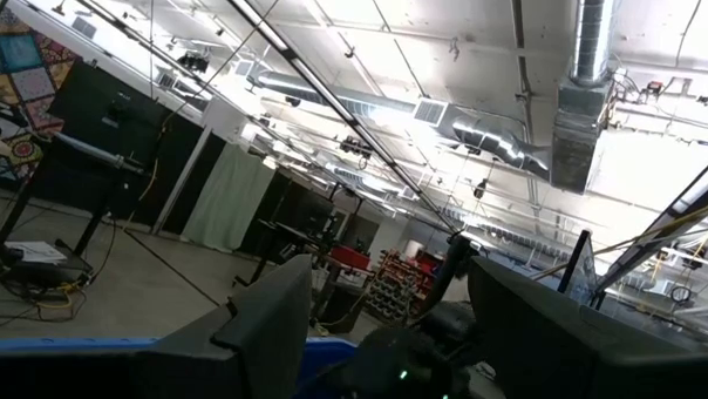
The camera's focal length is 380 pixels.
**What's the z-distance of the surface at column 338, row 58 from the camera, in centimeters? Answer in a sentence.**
In this image, the depth of the surface at column 338, row 58 is roughly 425 centimetres.

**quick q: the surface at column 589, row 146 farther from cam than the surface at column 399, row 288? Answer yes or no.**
no

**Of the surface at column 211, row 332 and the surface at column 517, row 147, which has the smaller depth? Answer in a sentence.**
From the camera's viewpoint, the closer of the surface at column 211, row 332 and the surface at column 517, row 147 is the surface at column 211, row 332.

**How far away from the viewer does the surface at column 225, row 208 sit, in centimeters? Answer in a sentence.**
The depth of the surface at column 225, row 208 is 539 centimetres.

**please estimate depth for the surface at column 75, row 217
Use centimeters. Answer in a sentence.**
The depth at the surface at column 75, row 217 is 370 centimetres.

